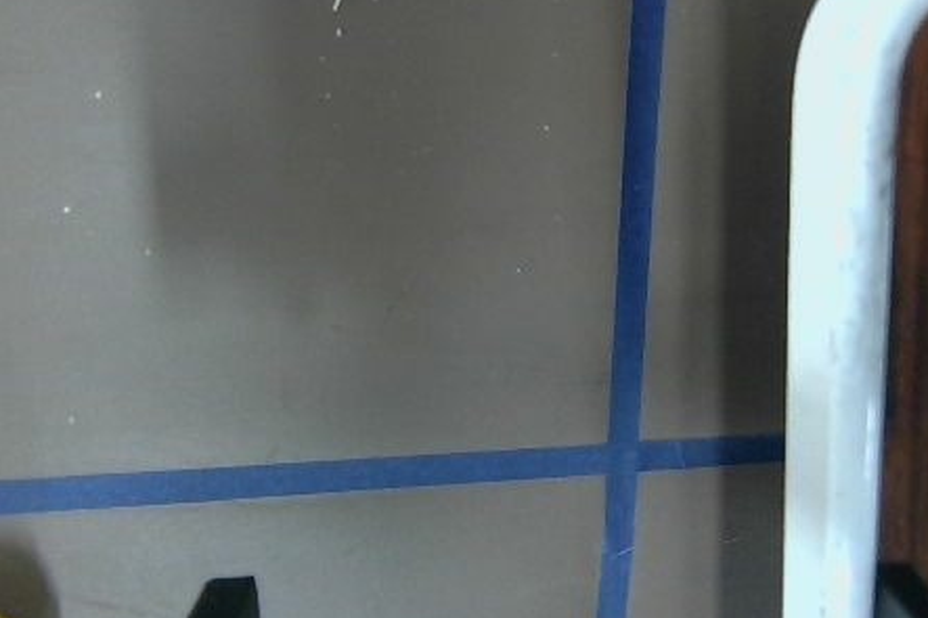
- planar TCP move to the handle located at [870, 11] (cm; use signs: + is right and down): 4, -9
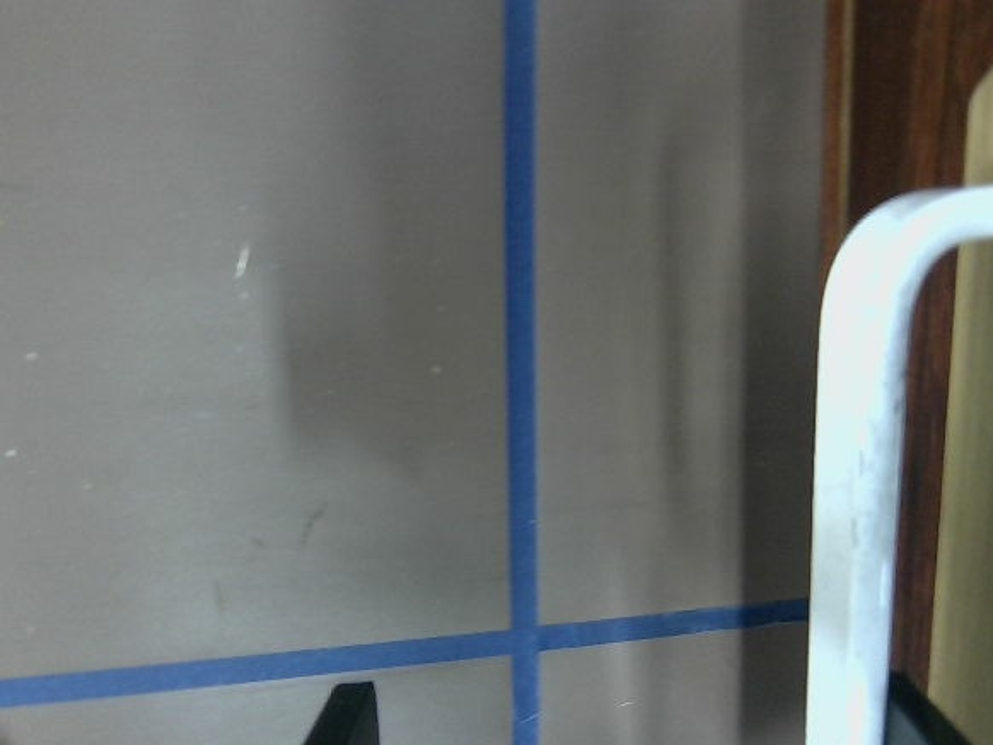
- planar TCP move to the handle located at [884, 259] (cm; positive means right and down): 4, -9
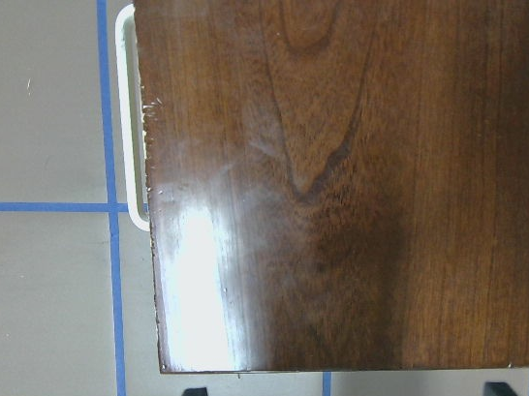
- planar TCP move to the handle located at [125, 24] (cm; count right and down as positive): -14, -19
